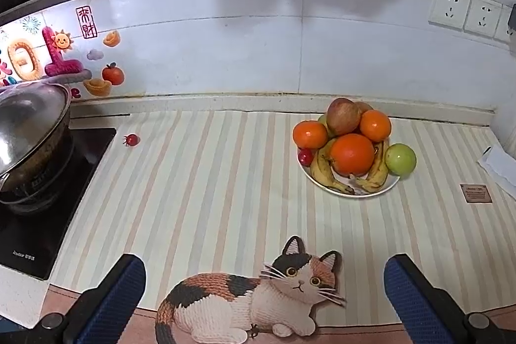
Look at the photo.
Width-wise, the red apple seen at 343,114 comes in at 7 centimeters.
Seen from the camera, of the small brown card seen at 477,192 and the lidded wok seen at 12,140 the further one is the small brown card.
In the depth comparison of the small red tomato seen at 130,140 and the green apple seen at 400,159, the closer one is the green apple.
